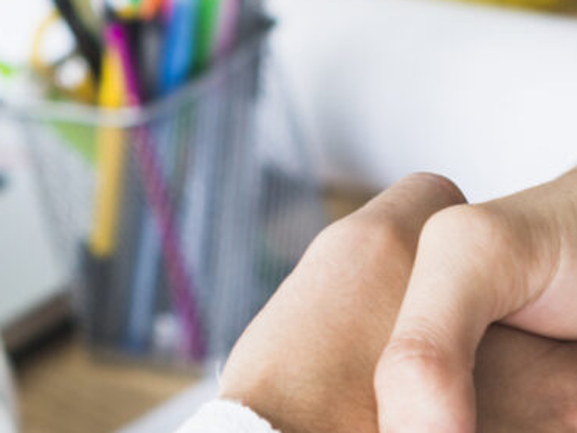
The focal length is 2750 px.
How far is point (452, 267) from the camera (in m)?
0.643
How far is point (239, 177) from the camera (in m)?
0.865
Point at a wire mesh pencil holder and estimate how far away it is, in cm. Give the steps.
Pixel: (177, 208)
Edge pixels: (103, 351), (269, 24)
Span in pixels = √((269 − 103)² + (351 − 24)²) = 367 px
Physical span ≈ 11.5 cm
Distance = focal length × physical span / span in pixels = 2750 × 11.5 / 367 = 86.2 cm
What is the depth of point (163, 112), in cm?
83.1
